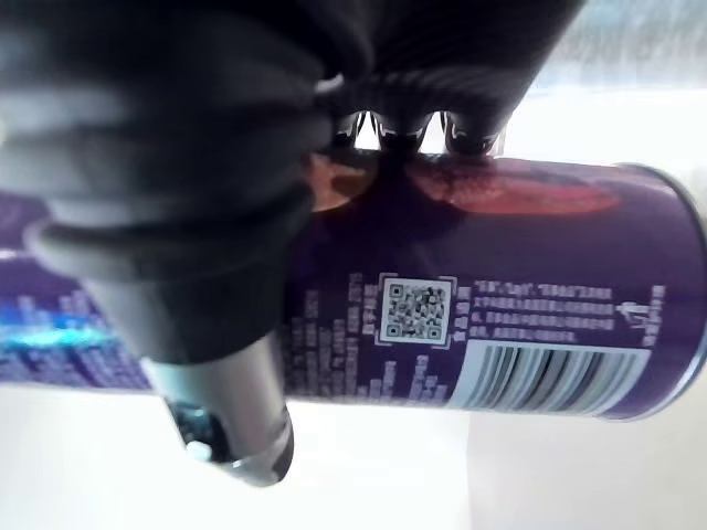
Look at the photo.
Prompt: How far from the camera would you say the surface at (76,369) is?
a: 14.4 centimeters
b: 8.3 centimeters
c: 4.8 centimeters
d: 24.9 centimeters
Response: b

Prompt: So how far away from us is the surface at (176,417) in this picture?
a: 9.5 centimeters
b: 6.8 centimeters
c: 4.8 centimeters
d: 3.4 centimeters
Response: b

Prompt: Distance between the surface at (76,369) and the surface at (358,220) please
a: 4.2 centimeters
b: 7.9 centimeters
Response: b

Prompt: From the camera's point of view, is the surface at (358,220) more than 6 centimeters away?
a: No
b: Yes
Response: b

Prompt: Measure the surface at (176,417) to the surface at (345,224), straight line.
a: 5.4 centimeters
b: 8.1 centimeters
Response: a

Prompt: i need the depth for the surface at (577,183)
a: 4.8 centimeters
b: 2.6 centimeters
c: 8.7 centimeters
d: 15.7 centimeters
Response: c

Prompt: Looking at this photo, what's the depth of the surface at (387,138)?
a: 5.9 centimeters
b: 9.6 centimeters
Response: b

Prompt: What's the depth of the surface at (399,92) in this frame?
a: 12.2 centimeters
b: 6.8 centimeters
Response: b

